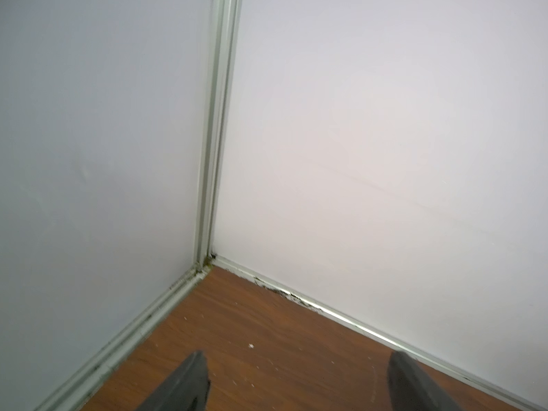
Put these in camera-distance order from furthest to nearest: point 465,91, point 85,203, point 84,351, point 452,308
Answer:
point 452,308, point 84,351, point 465,91, point 85,203

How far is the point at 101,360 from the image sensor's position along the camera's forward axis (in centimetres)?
35.2

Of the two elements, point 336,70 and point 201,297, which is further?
point 201,297

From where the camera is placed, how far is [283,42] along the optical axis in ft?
1.245

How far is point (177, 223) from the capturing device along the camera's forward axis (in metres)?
0.452

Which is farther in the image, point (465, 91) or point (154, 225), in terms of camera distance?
point (154, 225)

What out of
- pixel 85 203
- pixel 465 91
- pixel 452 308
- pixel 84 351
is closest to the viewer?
pixel 85 203

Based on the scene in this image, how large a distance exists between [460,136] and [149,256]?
51.9cm

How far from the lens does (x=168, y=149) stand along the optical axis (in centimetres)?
37.7

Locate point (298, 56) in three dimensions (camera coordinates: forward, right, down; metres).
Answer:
(0.376, 0.040, -0.214)

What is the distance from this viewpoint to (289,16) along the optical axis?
366 mm

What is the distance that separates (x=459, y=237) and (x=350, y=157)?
0.754ft

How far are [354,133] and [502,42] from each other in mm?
200

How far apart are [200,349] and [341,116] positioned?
43.0 cm

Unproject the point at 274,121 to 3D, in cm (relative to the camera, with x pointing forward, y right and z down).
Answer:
(42.6, 0.3, -13.6)

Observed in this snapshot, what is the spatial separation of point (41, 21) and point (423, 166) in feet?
1.477

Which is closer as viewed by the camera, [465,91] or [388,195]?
[465,91]

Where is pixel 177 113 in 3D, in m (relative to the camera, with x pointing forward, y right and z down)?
(0.375, -0.142, -0.127)

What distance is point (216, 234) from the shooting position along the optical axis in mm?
572

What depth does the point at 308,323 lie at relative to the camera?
0.470 metres

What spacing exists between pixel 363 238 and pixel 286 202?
6.62 inches

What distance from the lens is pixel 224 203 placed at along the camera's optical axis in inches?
20.99

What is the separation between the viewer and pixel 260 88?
1.369 feet
